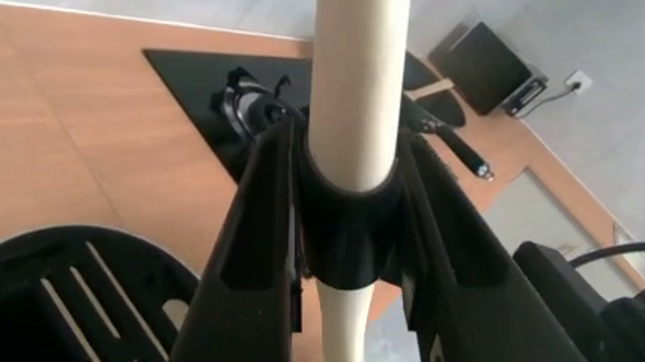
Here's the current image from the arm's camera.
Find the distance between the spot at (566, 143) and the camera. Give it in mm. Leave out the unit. 1783
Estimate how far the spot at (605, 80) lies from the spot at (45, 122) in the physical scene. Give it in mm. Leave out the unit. 1920
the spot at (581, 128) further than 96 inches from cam no
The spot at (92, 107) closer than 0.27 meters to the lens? no
